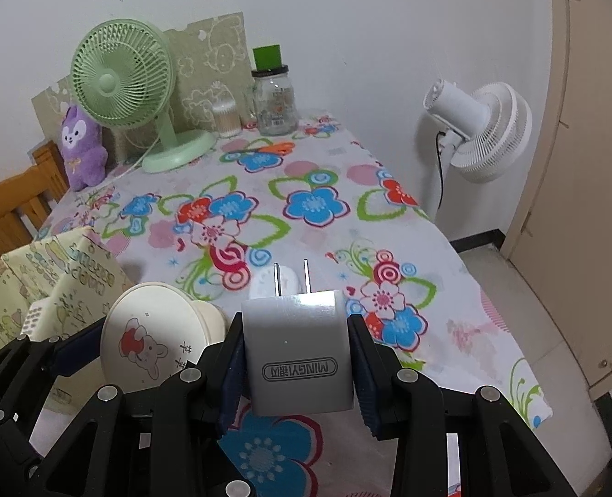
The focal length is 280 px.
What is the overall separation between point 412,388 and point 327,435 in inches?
5.01

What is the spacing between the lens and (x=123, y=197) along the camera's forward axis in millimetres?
438

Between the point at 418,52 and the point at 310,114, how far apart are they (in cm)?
35.5

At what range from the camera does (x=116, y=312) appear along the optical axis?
0.403ft

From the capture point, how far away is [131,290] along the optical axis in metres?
0.126

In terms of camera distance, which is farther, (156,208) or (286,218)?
(156,208)

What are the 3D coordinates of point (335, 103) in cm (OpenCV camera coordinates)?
(7.8, -36.8, 65.2)

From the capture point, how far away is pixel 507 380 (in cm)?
16.5

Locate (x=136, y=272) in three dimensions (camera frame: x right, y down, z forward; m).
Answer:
(-0.202, 0.028, 0.294)

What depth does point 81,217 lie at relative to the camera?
0.417 metres

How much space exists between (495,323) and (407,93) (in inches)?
26.62

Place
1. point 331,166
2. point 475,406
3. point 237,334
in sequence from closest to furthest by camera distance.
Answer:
1. point 475,406
2. point 237,334
3. point 331,166

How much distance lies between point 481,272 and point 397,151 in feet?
2.437

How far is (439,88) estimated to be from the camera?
20.74 inches

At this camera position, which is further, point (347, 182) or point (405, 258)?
point (347, 182)

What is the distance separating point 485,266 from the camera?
3.715 ft

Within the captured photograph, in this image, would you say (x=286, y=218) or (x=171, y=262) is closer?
(x=171, y=262)

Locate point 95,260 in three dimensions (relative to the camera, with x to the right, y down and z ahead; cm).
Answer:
(-18.8, 1.0, 20.3)

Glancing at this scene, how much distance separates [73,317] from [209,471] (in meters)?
0.181

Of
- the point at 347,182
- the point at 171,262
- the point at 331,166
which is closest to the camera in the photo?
the point at 171,262

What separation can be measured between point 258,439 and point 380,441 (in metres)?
0.084

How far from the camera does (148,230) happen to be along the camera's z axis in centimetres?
34.9

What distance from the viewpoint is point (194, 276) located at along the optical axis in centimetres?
28.0
